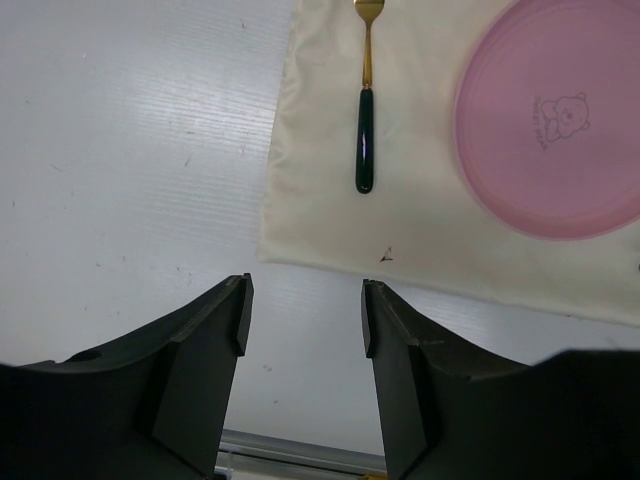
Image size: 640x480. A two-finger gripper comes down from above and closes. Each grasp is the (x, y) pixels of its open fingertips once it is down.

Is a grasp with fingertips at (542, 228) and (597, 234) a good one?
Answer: No

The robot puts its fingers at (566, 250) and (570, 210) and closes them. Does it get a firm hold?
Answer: Yes

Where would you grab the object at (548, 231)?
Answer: [[558, 250], [565, 212]]

